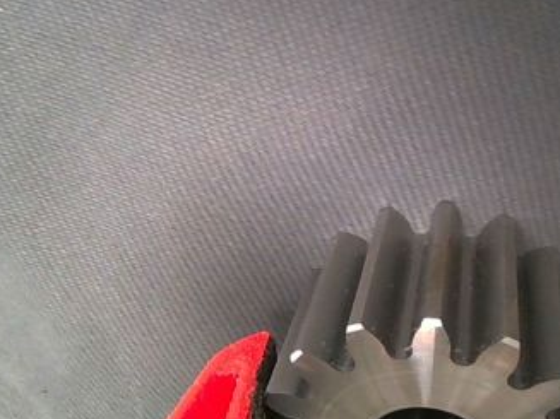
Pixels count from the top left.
Q: Need the closer of the surface at 98,57 and the surface at 166,377 to the camera.
A: the surface at 98,57
Q: Depth of the surface at 65,277 from the viewer (cm)?
A: 11 cm
Q: Work out whether the surface at 184,21 or the surface at 206,310 is the more distant one.
A: the surface at 206,310
